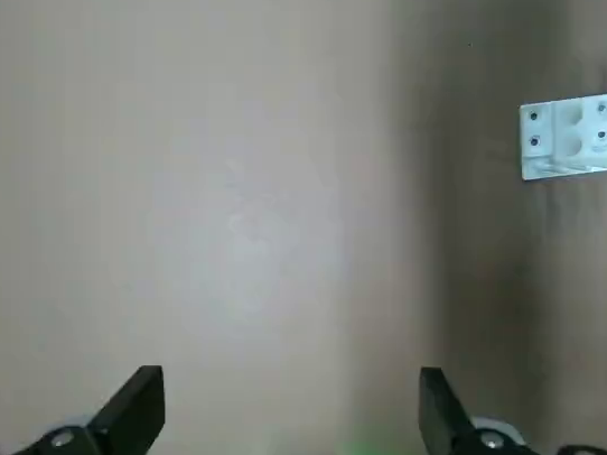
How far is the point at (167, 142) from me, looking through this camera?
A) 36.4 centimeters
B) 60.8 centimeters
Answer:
B
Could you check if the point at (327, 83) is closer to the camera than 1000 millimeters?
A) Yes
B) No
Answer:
A
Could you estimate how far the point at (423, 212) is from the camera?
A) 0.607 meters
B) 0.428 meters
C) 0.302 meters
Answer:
A
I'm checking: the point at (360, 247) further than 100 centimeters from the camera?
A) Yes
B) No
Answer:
B
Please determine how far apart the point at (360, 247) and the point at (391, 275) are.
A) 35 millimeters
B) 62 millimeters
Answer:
B
